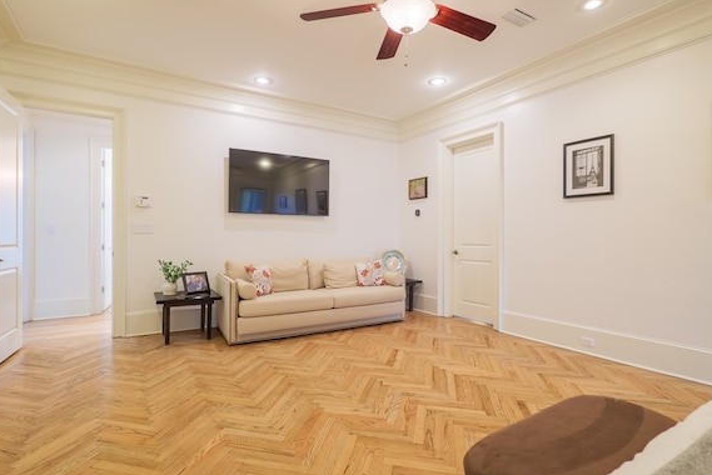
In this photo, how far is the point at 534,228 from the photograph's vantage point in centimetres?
370

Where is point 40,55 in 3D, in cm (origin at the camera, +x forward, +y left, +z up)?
(331, 296, 171)

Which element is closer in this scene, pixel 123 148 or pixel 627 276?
pixel 627 276

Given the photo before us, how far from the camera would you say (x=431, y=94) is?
4368 mm

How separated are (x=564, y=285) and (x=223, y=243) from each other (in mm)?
3678

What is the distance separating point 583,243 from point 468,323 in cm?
165

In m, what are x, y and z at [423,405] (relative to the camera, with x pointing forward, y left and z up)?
(2.29, -0.43, -1.07)

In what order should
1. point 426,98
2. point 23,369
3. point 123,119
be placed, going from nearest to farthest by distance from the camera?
point 23,369
point 123,119
point 426,98

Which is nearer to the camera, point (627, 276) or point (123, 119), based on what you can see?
point (627, 276)

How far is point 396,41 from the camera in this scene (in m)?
2.46

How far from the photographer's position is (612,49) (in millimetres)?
3072

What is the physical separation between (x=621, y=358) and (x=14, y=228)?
5.38 metres

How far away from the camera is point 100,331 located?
393 cm

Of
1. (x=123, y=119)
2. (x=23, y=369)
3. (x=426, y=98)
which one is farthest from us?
(x=426, y=98)

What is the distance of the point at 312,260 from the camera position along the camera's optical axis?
180 inches

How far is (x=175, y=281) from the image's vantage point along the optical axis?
374 centimetres

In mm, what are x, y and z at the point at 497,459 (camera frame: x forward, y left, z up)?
(1031, -405, -637)

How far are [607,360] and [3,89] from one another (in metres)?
5.58

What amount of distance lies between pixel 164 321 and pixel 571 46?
4613 mm

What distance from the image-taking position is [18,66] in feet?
10.7

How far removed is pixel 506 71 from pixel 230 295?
3652mm

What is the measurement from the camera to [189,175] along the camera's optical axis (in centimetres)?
401

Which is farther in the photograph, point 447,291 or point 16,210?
point 447,291
